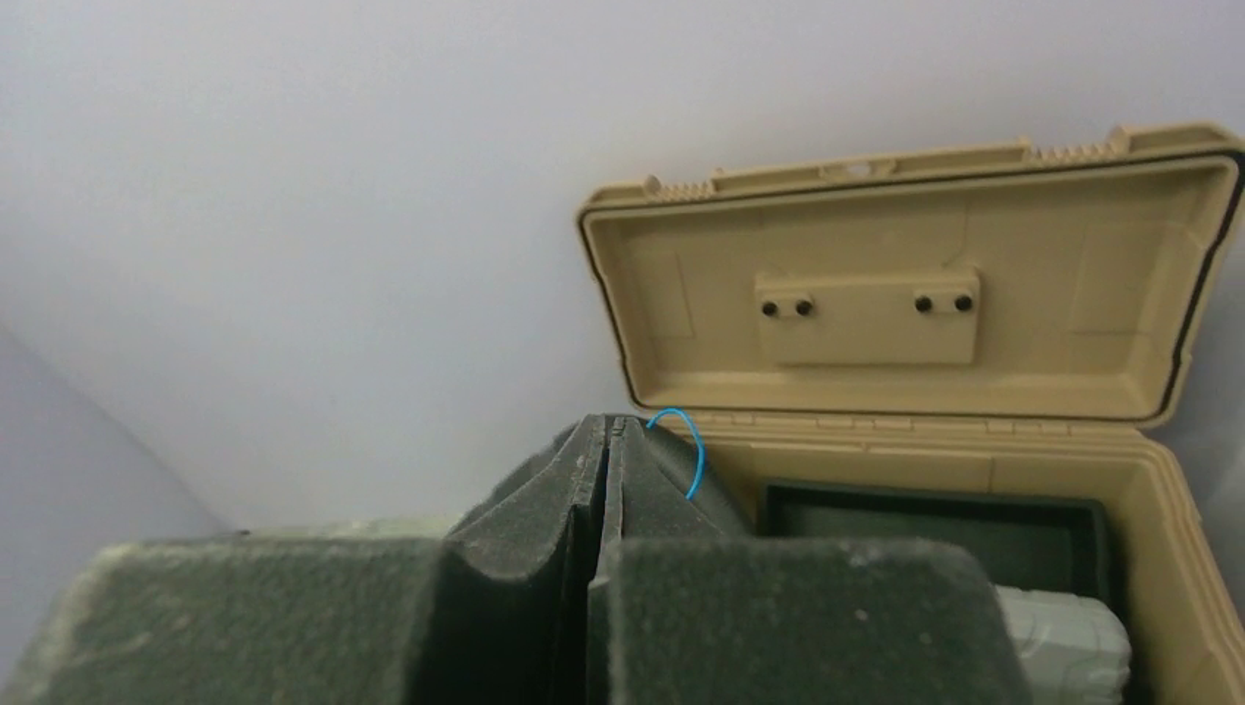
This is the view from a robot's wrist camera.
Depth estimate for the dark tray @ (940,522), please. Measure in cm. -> 57.7 cm
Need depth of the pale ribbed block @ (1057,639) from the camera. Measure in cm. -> 43.4 cm
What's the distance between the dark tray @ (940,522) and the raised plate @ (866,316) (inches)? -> 8.3 in
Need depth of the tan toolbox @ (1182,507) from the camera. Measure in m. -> 0.448 m
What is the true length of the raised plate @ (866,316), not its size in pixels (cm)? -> 16.7 cm
